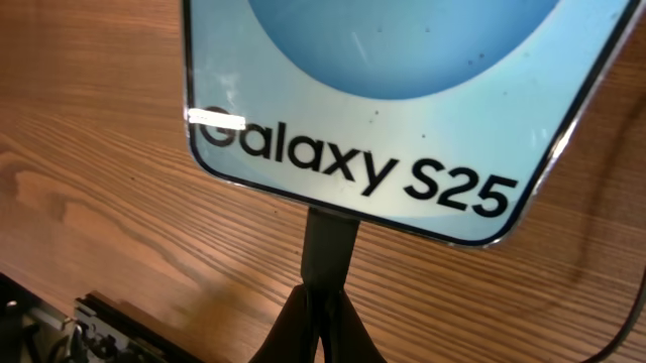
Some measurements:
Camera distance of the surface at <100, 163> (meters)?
~0.416 meters

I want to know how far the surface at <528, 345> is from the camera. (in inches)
~9.3 inches

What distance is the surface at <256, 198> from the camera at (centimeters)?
~32.2 centimeters

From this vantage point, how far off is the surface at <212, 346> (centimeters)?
~36.9 centimeters

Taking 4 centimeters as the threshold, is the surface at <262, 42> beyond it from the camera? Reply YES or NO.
YES

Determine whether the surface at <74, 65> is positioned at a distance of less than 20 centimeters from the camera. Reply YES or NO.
NO

